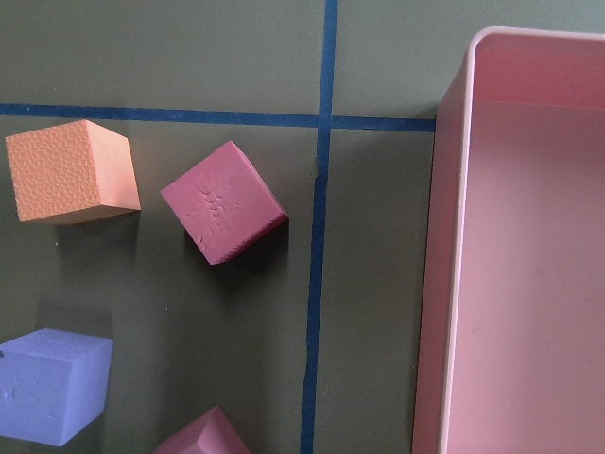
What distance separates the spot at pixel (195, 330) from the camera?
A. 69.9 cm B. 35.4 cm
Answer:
B. 35.4 cm
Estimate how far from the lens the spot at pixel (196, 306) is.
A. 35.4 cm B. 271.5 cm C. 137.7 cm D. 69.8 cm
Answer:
A. 35.4 cm
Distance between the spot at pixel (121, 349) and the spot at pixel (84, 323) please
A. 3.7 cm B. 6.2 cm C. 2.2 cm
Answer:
A. 3.7 cm
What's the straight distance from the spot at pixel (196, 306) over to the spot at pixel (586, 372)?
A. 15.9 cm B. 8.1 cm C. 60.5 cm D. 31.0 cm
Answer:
D. 31.0 cm
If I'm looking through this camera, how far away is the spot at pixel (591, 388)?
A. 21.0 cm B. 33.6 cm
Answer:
B. 33.6 cm
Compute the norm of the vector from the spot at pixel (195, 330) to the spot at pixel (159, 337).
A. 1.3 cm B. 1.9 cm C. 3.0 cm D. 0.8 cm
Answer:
C. 3.0 cm
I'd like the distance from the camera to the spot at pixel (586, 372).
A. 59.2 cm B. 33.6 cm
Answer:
B. 33.6 cm
